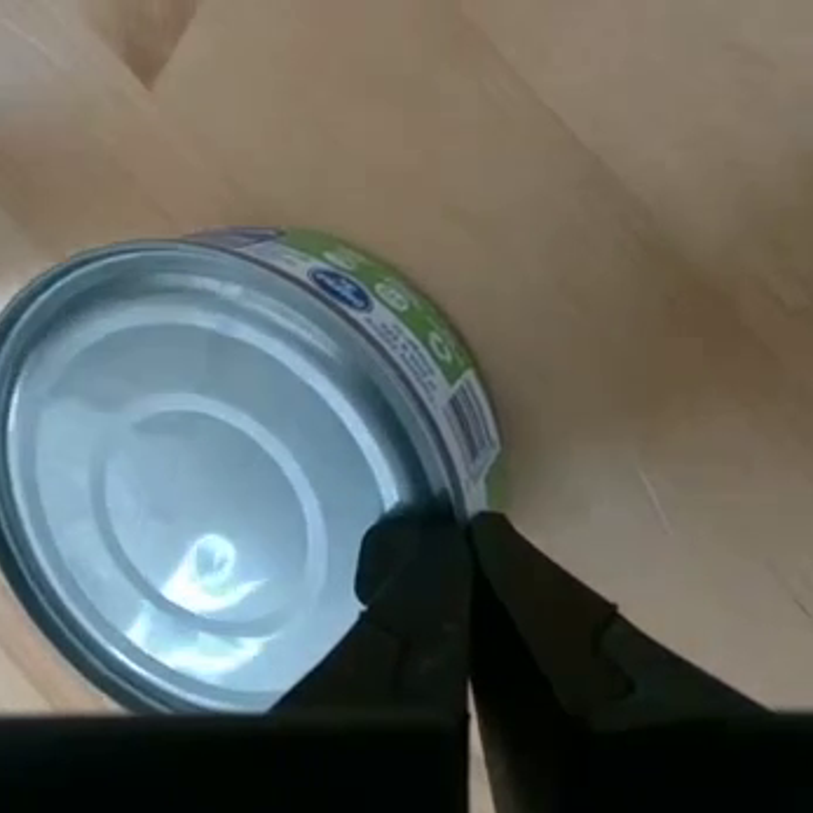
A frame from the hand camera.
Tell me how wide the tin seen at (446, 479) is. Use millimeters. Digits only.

82

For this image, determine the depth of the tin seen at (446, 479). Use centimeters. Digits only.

9.9

